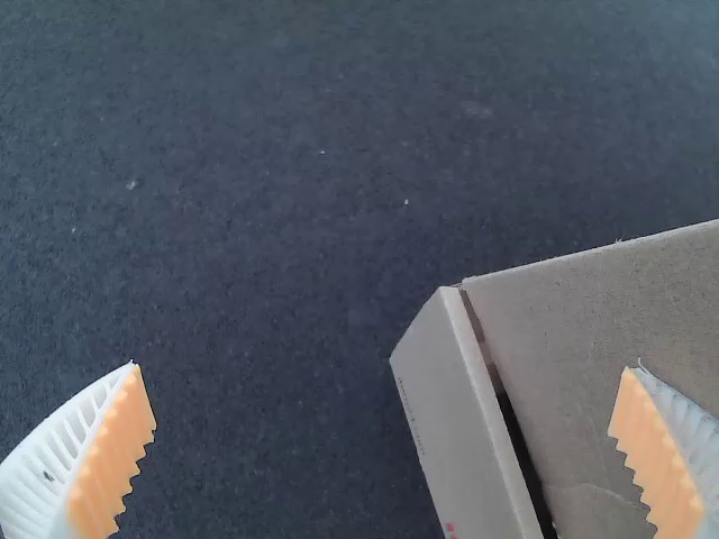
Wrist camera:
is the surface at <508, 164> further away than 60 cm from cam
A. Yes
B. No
B. No
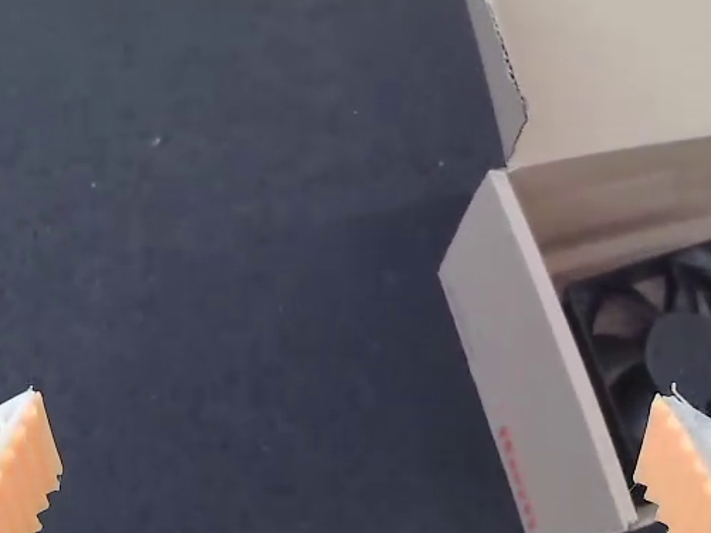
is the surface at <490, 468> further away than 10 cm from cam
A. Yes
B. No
A. Yes
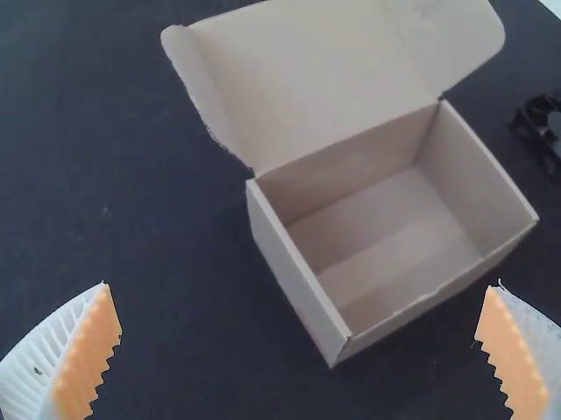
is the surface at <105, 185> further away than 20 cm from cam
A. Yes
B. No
A. Yes
